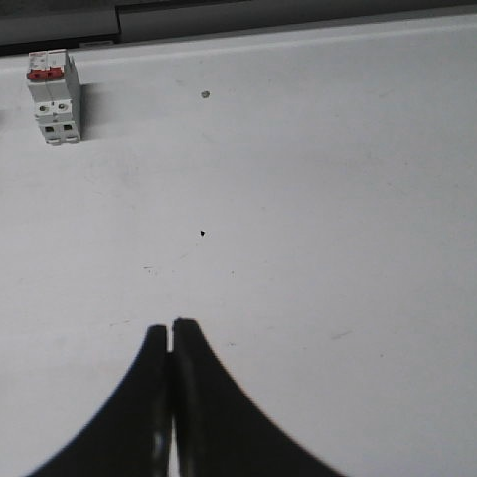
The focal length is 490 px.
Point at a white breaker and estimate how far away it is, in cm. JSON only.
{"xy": [54, 79], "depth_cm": 44.7}
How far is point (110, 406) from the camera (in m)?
0.08
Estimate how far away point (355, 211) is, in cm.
43.4
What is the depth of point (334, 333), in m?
0.38
